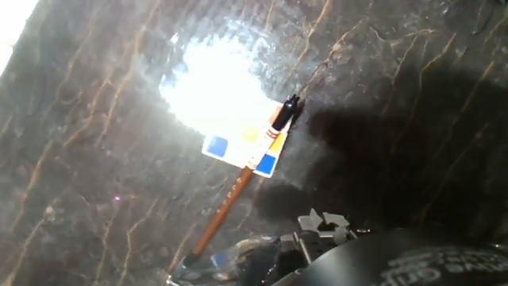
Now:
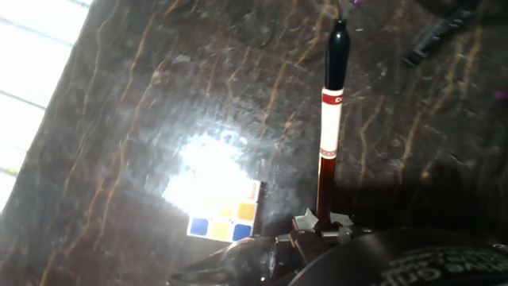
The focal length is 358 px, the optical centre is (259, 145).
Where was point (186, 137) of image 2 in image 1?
[213, 38]
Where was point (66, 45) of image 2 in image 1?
out of view
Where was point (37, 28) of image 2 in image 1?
out of view
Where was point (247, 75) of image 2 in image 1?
out of view
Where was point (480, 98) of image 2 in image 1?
out of view
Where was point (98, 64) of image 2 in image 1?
out of view
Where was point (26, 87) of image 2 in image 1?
out of view
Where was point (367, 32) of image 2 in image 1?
out of view
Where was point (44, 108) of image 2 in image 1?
out of view
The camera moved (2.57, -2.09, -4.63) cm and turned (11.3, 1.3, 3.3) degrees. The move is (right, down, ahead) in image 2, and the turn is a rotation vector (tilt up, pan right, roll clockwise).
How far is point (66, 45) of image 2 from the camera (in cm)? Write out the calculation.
Match in image 1: out of view, so can't triangulate
Depth by eye ~ 37.5 cm
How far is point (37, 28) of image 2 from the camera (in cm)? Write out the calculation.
Match in image 1: out of view, so can't triangulate
Depth by eye ~ 37.6 cm
